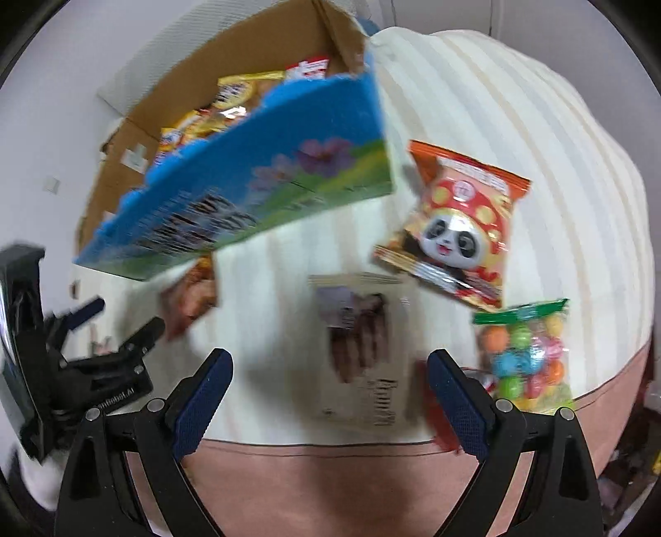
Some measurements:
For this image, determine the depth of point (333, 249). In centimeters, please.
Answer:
18.5
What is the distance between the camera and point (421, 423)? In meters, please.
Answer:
0.151
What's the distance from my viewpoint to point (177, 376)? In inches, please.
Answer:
8.6
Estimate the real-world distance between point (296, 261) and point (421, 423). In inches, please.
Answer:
6.0
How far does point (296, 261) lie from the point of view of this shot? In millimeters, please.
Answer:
193
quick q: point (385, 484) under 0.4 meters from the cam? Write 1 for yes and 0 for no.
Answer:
1
